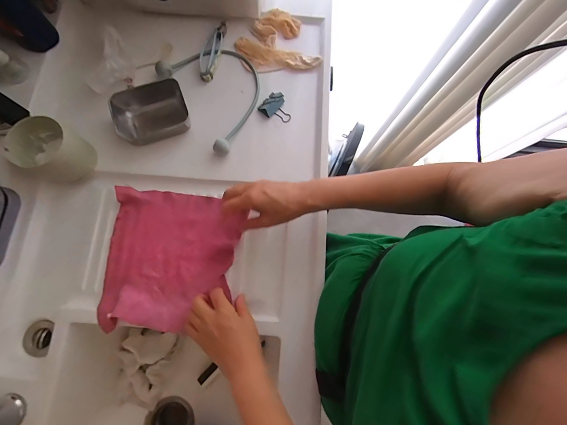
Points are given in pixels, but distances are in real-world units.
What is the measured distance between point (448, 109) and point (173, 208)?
3.709 feet

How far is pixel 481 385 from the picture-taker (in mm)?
168

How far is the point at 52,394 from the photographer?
410 millimetres

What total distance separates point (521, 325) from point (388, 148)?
4.563 feet

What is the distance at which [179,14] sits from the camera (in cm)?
57.5

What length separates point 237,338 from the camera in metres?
0.368

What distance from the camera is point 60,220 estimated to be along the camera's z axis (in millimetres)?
494

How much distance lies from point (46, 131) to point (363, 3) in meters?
0.810

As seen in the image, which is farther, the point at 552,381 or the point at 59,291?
the point at 59,291

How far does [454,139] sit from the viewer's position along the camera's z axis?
1.306 meters

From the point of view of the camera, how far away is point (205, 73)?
53.1 centimetres

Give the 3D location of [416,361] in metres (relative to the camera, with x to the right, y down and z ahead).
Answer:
(0.107, 0.120, 0.206)

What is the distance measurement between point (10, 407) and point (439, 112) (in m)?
1.477

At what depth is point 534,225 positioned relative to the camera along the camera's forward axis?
0.631 feet

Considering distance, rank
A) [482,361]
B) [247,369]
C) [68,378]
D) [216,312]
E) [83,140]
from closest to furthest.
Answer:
[482,361]
[247,369]
[216,312]
[68,378]
[83,140]

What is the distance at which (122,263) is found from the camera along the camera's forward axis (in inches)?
18.42

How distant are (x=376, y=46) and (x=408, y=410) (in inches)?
41.65

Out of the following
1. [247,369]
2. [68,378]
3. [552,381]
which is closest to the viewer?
[552,381]

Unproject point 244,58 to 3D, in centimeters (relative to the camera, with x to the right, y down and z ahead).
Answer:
(-8.4, -33.6, 55.9)

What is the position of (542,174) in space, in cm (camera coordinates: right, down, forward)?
(21.7, -3.1, 21.6)

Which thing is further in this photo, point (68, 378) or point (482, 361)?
point (68, 378)

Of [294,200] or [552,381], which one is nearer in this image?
[552,381]

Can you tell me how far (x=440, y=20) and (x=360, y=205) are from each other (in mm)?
695
